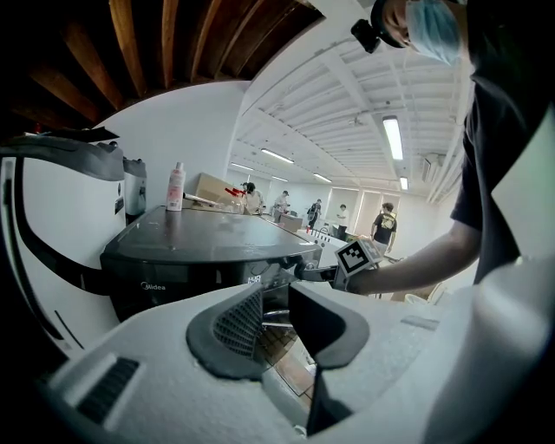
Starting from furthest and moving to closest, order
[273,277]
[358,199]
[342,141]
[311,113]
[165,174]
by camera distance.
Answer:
[358,199]
[342,141]
[311,113]
[165,174]
[273,277]

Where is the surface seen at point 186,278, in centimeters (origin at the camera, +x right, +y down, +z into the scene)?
(-16.8, 10.9, 20.0)

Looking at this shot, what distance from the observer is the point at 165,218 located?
377 millimetres

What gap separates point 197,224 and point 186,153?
129.9 cm

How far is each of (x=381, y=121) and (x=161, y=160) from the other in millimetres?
2964

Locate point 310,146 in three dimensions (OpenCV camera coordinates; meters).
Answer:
(0.819, -1.902, 3.124)

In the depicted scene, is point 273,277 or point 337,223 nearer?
point 273,277

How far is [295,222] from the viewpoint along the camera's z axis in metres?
4.842

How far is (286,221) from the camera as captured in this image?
5.068 meters

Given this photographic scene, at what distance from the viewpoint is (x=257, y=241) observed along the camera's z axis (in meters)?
0.397

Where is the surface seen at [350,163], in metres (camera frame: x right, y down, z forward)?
(2.214, -1.730, 3.557)

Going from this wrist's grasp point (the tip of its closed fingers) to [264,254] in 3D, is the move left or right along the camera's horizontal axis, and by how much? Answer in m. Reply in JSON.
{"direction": "left", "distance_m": 0.043}

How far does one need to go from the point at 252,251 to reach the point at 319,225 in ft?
15.475

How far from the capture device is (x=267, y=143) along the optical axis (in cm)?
362.1

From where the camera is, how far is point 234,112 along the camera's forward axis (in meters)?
1.366

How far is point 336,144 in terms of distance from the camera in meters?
2.773

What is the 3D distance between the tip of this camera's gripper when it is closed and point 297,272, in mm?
293

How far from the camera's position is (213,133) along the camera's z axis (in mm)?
1304

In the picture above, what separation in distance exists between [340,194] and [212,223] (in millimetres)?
4809

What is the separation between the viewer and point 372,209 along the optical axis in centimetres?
403.2

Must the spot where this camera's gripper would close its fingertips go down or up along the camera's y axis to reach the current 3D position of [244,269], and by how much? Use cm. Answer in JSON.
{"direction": "down", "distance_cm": 5.2}

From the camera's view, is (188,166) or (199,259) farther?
(188,166)

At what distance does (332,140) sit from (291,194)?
2966 millimetres

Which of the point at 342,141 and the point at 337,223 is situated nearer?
the point at 342,141

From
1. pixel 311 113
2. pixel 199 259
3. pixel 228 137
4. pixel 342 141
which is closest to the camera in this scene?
pixel 199 259

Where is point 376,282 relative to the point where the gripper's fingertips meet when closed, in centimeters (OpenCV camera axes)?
(19.5, 7.6, 10.9)

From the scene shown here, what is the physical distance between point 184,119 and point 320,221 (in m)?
4.674
